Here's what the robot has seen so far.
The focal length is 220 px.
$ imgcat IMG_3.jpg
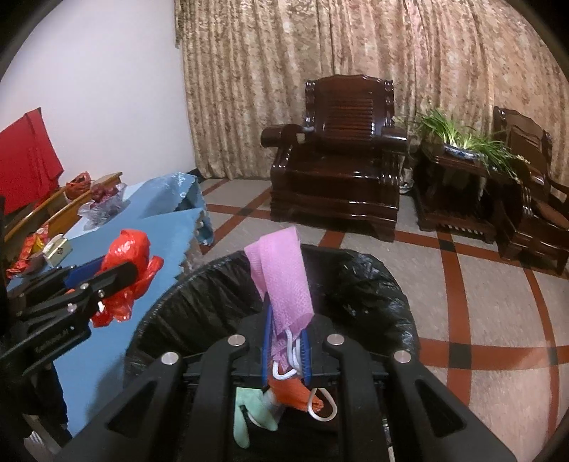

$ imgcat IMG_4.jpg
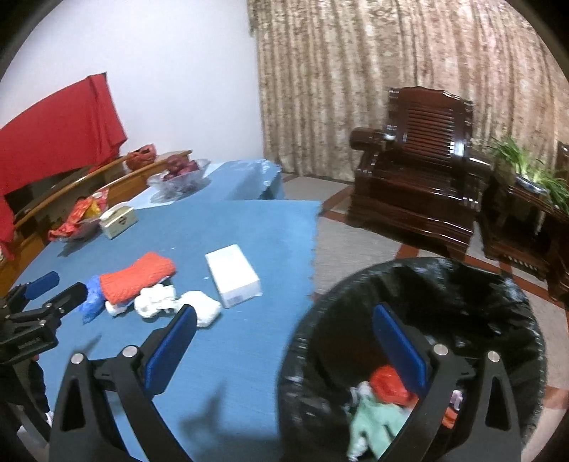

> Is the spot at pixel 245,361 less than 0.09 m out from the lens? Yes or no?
No
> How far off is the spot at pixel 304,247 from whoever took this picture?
0.405 m
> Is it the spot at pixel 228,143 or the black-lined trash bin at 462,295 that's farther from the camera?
The spot at pixel 228,143
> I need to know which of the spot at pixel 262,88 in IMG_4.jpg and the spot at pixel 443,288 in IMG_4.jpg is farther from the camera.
The spot at pixel 262,88 in IMG_4.jpg
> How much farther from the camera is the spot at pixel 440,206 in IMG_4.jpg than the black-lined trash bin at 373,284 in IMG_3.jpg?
0.708 m
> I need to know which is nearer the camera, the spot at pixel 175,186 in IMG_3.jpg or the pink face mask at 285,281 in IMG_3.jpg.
The pink face mask at 285,281 in IMG_3.jpg
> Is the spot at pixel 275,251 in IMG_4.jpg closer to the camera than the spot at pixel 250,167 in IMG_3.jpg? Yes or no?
Yes
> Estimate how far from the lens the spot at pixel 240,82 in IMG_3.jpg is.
1.780 m
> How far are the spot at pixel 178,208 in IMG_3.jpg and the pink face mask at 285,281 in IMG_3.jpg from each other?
1.065 m
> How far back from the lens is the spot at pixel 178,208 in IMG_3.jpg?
1.014 m
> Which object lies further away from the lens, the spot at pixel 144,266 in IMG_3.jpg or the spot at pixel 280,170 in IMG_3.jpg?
The spot at pixel 280,170 in IMG_3.jpg
